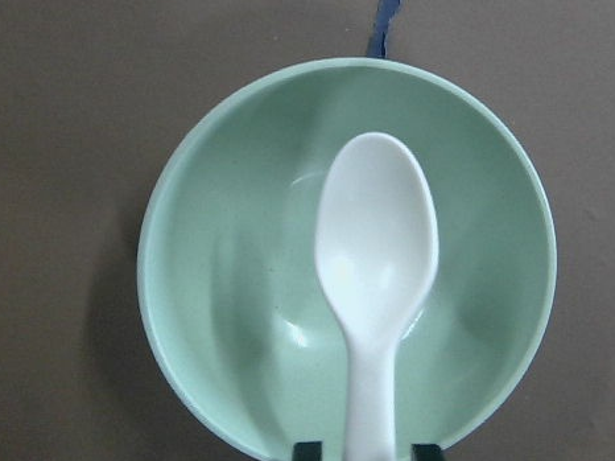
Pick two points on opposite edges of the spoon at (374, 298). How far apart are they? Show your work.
True size ≈ 2.6 cm
Edges: (327, 298), (424, 298)
Size in pixels = 424 − 327 = 97 px
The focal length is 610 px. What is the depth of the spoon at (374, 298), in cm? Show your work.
Distance from the camera = focal length × true size / size in pixels = 610 × 2.6 / 97 = 16.4 cm
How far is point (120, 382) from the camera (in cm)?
24.4
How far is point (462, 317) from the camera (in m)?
0.231
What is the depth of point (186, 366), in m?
0.196
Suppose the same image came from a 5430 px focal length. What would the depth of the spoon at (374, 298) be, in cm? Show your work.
Distance from the camera = focal length × true size / size in pixels = 5430 × 2.6 / 97 = 145.5 cm
